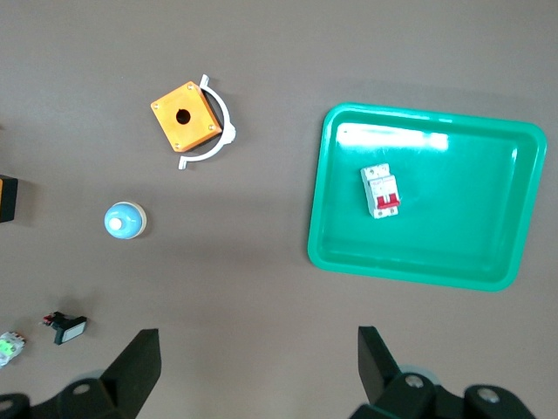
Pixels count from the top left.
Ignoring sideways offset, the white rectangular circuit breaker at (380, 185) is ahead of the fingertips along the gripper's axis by 320 millimeters.
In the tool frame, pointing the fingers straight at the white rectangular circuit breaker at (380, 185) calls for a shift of 154 millimeters to the right and 59 millimeters up.
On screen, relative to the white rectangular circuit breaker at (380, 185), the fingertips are lower.
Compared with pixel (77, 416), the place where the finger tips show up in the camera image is higher.
